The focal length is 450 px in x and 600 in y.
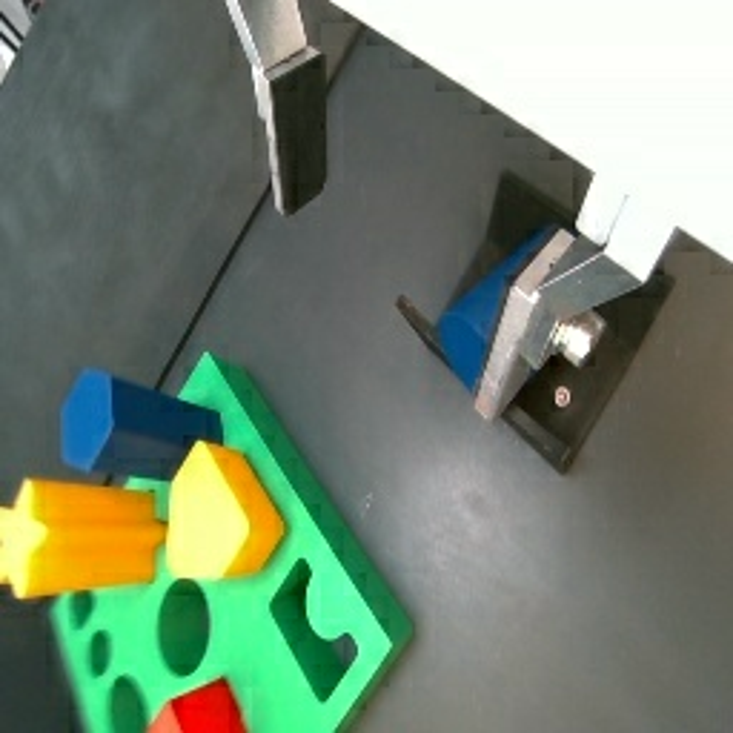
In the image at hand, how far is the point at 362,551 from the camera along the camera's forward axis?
0.338 meters

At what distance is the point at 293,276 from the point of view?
41.7 cm

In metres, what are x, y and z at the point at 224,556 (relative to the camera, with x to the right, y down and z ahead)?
(-0.081, 0.086, 0.273)

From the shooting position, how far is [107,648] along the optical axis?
388mm

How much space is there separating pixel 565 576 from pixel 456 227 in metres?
0.206

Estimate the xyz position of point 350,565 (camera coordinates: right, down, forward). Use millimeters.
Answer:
(-5, 100, 306)

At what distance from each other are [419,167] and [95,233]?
0.979 feet

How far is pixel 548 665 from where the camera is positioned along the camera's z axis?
0.280 m

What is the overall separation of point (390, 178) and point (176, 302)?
22.9cm

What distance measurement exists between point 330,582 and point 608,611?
6.83 inches

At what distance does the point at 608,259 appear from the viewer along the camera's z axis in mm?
92

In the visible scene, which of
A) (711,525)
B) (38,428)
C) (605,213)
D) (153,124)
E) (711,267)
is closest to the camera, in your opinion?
(605,213)

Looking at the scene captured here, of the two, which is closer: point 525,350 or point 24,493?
point 525,350

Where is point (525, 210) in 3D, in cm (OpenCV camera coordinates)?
(11.6, -8.2, 30.9)

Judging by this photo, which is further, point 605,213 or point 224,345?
point 224,345

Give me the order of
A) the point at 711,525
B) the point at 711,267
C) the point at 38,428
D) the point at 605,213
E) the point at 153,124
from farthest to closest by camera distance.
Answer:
the point at 38,428, the point at 153,124, the point at 711,267, the point at 711,525, the point at 605,213

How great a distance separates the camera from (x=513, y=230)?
1.050ft

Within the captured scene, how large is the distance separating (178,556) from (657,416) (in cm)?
31.2

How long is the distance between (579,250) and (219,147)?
15.51 inches

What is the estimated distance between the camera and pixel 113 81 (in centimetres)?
38.7

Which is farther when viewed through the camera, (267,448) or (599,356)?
(267,448)

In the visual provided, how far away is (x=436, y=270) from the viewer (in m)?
0.359

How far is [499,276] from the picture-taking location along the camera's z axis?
10.41 inches
